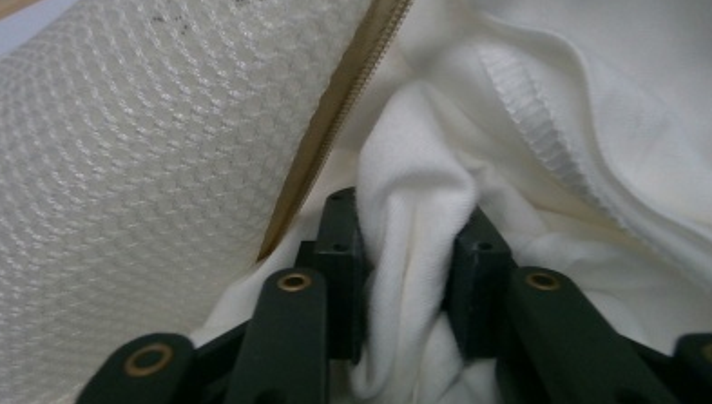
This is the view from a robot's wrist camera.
<question>How far from the camera would you say point (365, 390) is? Give it in inches. Format: JSON</question>
<answer>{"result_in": 3.1}</answer>
<question>How far does the camera sit from the white garment at (551, 96)? Give it in inches. Format: JSON</question>
<answer>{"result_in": 3.6}</answer>
<question>How far is point (546, 202) from where the picture was taken? Give it in inches. Format: JSON</question>
<answer>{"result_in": 3.9}</answer>
